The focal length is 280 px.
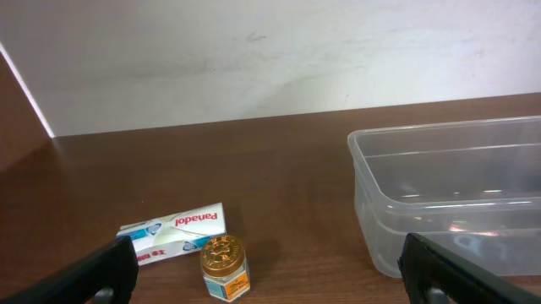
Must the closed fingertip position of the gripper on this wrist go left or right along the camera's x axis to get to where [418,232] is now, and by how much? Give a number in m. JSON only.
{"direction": "right", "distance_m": 0.115}

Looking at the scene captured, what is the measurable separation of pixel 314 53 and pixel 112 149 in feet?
1.515

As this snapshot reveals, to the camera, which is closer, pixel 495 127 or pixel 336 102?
pixel 495 127

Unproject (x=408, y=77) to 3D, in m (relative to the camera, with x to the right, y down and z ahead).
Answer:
(0.293, -0.162, 0.584)

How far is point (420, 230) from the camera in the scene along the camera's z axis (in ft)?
0.693

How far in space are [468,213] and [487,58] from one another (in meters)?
0.531

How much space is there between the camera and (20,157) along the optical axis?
0.587 meters

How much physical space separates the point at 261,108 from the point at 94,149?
37.0 cm

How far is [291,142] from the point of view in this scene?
1.689 feet

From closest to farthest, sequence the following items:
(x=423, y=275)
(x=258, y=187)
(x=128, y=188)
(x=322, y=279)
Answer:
(x=423, y=275), (x=322, y=279), (x=258, y=187), (x=128, y=188)

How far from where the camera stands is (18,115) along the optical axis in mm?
591

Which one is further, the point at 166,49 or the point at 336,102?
the point at 336,102

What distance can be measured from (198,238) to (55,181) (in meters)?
0.359

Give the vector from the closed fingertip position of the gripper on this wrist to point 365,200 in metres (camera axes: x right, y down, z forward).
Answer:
(0.089, 0.012, 0.163)

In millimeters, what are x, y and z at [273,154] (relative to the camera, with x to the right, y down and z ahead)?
(3, 3, 484)

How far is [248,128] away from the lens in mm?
587

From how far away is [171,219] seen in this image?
314mm

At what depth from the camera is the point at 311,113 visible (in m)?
0.621

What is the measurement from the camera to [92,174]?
49.0 centimetres

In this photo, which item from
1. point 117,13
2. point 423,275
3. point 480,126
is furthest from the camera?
point 117,13

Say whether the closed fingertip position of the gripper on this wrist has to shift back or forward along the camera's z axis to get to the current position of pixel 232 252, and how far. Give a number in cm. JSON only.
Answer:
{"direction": "forward", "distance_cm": 14.7}

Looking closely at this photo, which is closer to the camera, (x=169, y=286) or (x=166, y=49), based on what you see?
(x=169, y=286)

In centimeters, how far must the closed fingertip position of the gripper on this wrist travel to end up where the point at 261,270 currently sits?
20.7

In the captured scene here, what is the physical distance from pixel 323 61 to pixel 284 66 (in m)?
0.081

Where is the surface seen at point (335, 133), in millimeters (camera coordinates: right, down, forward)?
(122, -38, 530)

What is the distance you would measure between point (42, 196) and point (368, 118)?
60.5 centimetres

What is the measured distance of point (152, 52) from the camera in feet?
1.855
